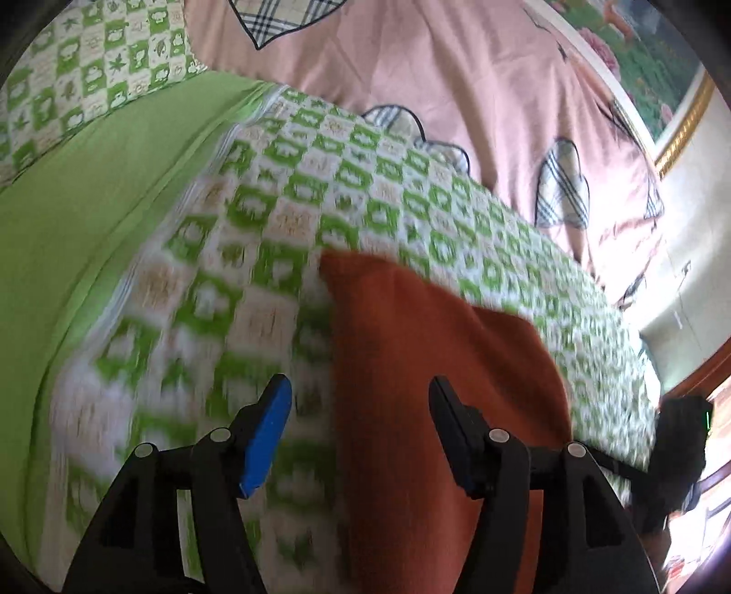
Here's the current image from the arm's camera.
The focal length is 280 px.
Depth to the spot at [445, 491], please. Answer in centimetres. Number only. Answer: 11.7
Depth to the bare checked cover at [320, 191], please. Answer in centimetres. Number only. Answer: 25.9
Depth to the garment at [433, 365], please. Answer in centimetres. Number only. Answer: 17.2
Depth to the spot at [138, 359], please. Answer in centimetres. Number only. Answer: 12.2
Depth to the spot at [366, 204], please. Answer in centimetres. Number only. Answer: 28.0
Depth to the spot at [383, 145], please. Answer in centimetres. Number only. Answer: 34.0
